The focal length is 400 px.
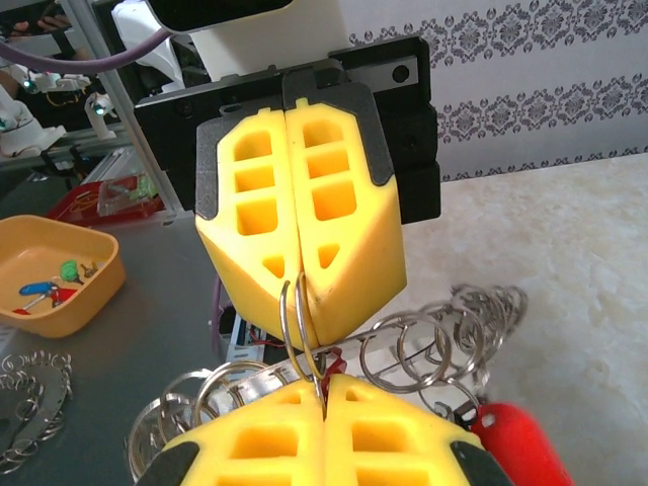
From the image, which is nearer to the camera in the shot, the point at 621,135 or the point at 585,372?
the point at 585,372

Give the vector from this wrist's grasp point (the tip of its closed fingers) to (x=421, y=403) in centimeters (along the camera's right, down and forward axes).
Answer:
(9.5, 11.7, 29.4)

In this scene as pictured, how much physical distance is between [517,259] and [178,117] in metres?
0.485

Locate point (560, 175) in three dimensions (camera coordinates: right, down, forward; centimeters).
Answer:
(37.7, -11.4, 63.0)

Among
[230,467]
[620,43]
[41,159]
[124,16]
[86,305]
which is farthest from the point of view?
[41,159]

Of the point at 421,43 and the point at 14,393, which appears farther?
the point at 14,393

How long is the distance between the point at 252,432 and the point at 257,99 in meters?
0.100

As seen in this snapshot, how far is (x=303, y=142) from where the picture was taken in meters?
0.105

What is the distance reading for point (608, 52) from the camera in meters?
0.607

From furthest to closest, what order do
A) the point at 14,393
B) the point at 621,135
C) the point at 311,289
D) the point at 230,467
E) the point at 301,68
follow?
the point at 621,135 → the point at 14,393 → the point at 301,68 → the point at 311,289 → the point at 230,467

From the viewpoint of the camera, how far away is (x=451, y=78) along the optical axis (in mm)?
631

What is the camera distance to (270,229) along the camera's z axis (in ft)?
0.334

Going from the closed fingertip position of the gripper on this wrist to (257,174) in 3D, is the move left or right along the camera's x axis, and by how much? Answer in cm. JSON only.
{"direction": "left", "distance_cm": 1.8}

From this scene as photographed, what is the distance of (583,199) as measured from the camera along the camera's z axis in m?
0.575

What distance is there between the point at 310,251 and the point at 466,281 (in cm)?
45.0

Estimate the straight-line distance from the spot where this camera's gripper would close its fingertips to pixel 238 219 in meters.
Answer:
0.047

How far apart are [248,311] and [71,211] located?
878 mm

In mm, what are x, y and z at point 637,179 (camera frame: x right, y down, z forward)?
(469, -101, 590)

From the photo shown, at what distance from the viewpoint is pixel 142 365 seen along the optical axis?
48.4 cm

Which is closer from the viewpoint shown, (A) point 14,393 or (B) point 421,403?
(B) point 421,403

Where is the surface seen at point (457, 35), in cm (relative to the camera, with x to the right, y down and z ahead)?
(19.9, -31.7, 59.1)

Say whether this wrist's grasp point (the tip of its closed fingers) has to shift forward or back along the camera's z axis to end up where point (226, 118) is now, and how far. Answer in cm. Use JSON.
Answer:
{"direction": "forward", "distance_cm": 2.4}

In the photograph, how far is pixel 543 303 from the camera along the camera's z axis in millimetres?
452

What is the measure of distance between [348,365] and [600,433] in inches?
9.23

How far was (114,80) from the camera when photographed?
604 mm

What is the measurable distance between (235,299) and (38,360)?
1.812 feet

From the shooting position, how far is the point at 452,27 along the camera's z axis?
1.916ft
